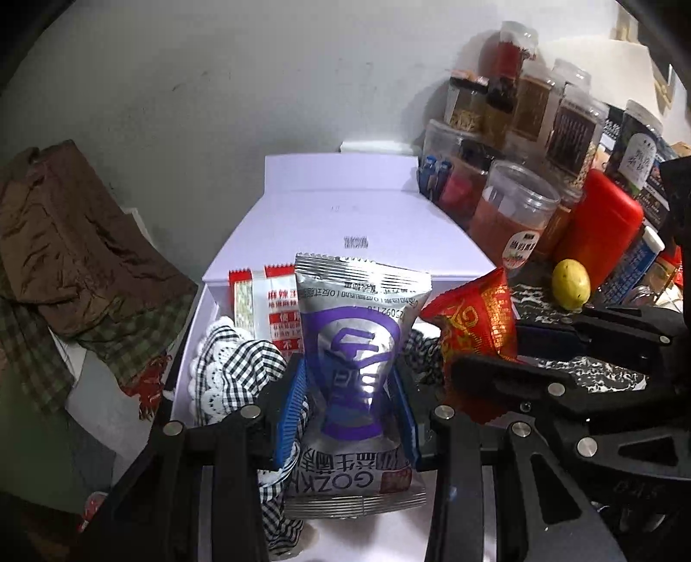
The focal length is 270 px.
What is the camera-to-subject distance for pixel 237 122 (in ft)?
1.20

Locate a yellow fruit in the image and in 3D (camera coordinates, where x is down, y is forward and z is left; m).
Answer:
(572, 285), at (-0.008, 0.211, -0.249)

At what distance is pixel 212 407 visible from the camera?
10.0cm

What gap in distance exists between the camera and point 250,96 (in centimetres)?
32.9

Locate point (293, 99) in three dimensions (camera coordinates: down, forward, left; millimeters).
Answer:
(-308, 336, 82)

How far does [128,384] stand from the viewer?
401mm

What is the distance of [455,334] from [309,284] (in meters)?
0.07

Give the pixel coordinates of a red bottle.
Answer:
[600, 232]

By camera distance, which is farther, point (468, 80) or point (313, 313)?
point (468, 80)

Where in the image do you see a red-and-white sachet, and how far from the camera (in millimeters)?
(263, 302), 163 millimeters

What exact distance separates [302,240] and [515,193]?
0.20 metres

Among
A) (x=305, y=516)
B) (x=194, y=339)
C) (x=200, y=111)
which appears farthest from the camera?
(x=200, y=111)

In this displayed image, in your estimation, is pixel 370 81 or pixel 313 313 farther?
pixel 370 81

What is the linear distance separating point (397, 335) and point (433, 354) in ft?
0.23

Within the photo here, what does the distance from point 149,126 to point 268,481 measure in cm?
61.0

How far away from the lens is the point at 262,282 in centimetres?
16.7

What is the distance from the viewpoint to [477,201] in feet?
0.91

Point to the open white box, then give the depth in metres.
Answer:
(197, 328), 0.151 metres

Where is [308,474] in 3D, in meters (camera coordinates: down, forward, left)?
(0.077, 0.093, 0.015)

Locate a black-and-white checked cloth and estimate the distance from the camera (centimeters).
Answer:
(235,368), 11.4 centimeters

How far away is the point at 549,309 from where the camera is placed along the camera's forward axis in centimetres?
23.9

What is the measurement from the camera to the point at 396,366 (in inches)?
3.99

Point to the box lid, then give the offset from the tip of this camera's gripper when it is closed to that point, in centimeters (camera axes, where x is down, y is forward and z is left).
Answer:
(346, 225), offset (-9.6, 10.7, -0.2)
